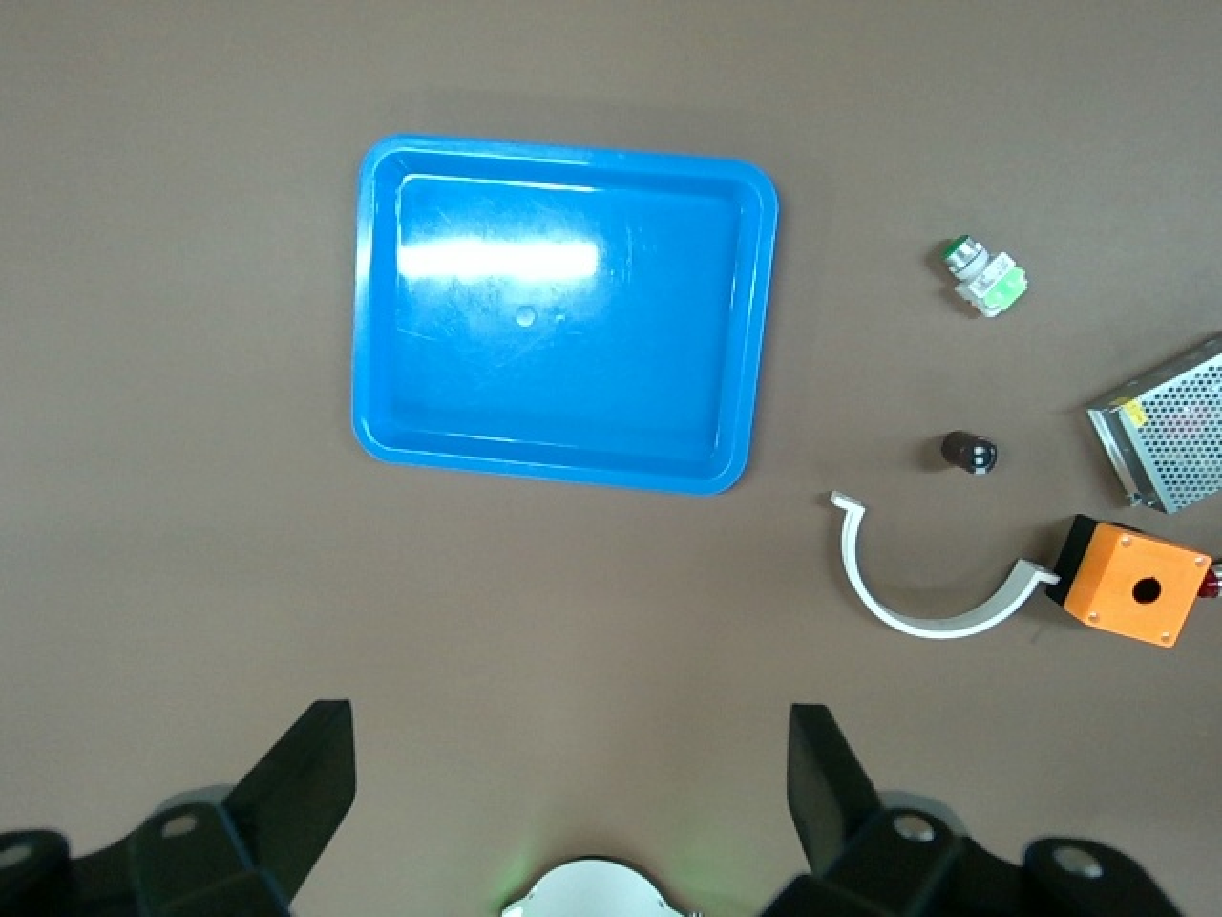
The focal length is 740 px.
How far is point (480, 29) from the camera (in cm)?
58.5
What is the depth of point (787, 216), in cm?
59.5
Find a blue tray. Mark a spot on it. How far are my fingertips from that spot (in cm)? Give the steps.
Where the fingertips would meet: pixel (570, 746), depth ~ 16.4 cm
Blue tray: pixel (562, 300), depth ~ 61.9 cm
Ahead = object depth - fingertip depth = 61.9 - 16.4 = 45.5 cm
Right of the fingertips ~ -3.5 cm
Down from the fingertips ~ -20.1 cm
Total distance = sqrt(ahead**2 + right**2 + down**2) = sqrt(45.5**2 + (-3.5)**2 + (-20.1)**2) = 49.9 cm
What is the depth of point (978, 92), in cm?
56.9
